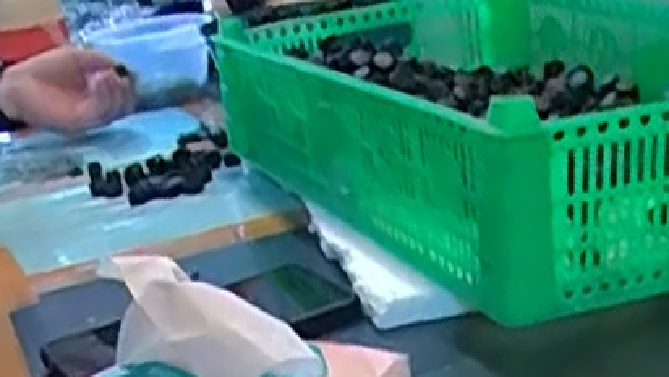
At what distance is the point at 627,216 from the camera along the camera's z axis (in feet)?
1.893

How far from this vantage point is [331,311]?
62.1cm

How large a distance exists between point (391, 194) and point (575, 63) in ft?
1.053

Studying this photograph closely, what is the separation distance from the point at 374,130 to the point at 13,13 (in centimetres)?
65.0

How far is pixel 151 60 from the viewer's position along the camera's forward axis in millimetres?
1288

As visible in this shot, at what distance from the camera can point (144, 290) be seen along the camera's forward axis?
1.454 ft

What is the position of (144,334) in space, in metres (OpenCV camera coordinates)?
(-0.080, 0.062, 0.473)

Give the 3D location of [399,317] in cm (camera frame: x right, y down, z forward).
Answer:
(3.6, 7.1, 61.5)

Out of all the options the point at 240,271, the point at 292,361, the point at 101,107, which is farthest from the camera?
the point at 101,107

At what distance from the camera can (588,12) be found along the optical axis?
3.026 ft

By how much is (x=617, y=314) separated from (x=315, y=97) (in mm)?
257

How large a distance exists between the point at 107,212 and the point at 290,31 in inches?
8.47

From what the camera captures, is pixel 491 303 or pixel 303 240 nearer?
pixel 491 303

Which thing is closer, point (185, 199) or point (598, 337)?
point (598, 337)

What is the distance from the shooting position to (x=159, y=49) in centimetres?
128.9

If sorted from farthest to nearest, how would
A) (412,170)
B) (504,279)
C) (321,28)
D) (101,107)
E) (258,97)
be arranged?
(101,107)
(321,28)
(258,97)
(412,170)
(504,279)

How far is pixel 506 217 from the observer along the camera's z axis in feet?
1.770

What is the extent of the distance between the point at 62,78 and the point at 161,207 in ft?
0.945

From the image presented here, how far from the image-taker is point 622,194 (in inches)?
22.52

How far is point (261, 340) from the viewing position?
42.3 centimetres

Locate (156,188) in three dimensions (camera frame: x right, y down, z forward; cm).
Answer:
(-14.8, 0.0, 93.6)

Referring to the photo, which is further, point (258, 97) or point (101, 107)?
point (101, 107)

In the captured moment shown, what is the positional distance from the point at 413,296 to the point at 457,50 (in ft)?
1.532
